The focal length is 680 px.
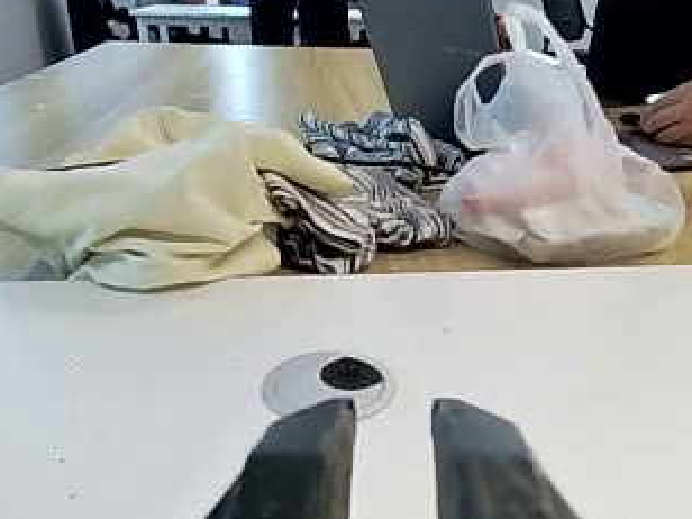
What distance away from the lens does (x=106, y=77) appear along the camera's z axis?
1034 mm

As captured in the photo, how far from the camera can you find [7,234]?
456mm

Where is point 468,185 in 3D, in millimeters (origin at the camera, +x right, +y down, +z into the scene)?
(86, -51, 484)

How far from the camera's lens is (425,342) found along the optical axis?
1.046ft

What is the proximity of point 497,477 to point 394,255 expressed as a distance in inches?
15.50

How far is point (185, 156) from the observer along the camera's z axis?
1.311ft

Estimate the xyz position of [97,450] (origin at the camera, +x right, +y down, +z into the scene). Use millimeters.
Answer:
(-91, 70, 245)

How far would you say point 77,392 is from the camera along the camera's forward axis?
279mm

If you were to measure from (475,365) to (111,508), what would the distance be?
0.531 ft

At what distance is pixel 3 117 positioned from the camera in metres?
0.783

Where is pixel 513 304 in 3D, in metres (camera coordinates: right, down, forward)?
(0.089, 0.024, 0.356)

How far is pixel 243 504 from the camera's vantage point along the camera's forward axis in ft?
0.220

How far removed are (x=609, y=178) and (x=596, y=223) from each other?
0.035 meters

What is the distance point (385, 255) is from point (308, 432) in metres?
0.380

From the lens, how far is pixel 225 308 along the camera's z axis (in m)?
0.350

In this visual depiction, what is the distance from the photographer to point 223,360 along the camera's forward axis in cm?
30.3

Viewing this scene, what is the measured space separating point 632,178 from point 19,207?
0.396 metres

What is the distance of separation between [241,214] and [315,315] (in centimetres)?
9.0
